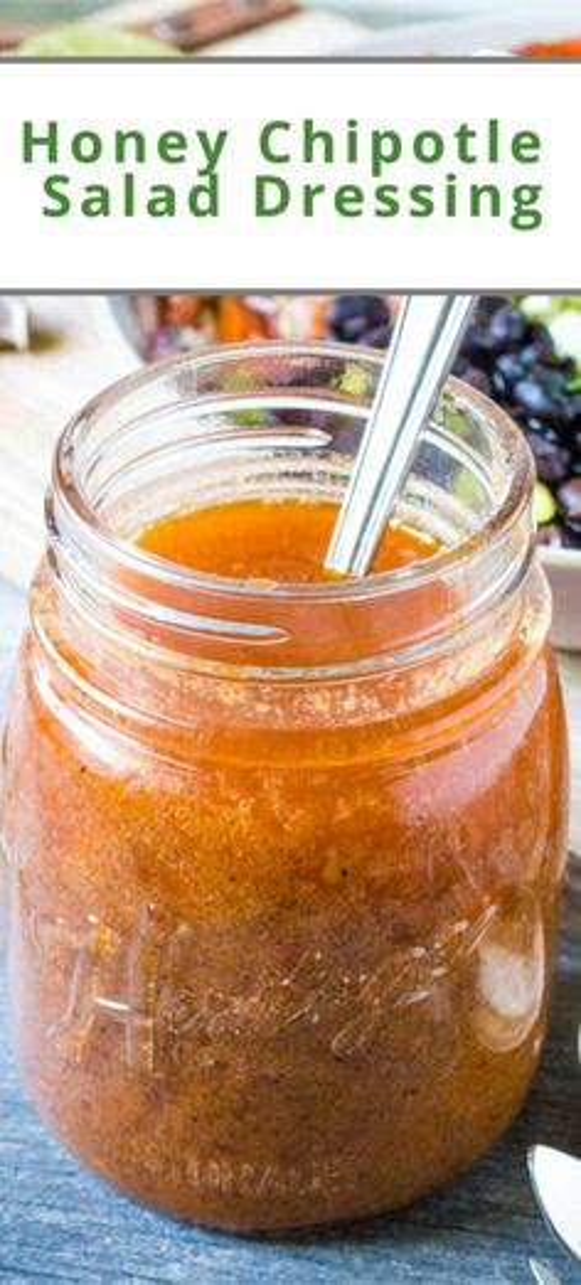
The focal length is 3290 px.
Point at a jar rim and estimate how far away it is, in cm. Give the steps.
Position in the image: (284, 592)
Edges: (52, 478), (530, 488)
Apparent size = √((530 - 52)² + (488 - 478)²) = 478 px
True size ≈ 7.0 cm
Distance from the camera = focal length · true size / apparent size = 3290 · 7.0 / 478 = 48.2 cm
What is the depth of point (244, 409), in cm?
52.2
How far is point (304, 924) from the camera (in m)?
0.47
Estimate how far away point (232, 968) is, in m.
0.48
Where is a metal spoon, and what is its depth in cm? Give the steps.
Position in the image: (397, 424)
Edges: (343, 572), (444, 296)
Apparent size = √((444 - 343)² + (572 - 296)²) = 294 px
True size ≈ 4.3 cm
Distance from the camera = focal length · true size / apparent size = 3290 · 4.3 / 294 = 48.1 cm
